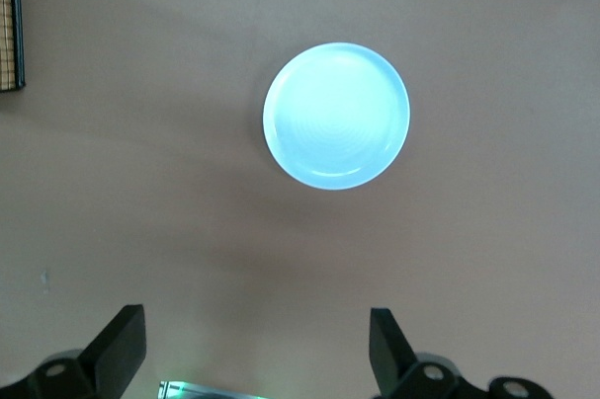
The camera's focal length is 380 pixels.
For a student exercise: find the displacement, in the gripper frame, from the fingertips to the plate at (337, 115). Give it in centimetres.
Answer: right by 8.0; up by 10.2; forward by 34.5
